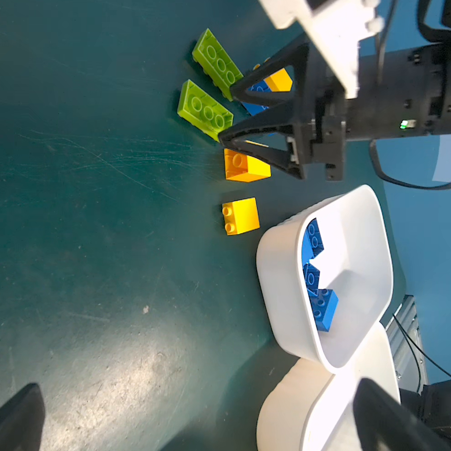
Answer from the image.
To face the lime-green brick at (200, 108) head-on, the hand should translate 0.5 centimetres right and 4.0 centimetres up.
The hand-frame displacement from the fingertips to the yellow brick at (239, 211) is 4.5 centimetres right, 5.2 centimetres down and 22.2 centimetres forward.
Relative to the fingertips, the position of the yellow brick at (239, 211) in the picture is higher.
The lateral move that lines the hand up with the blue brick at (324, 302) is 15.9 centimetres right.
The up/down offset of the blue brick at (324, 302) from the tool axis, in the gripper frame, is 17.4 centimetres down.
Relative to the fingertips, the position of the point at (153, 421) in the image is lower.
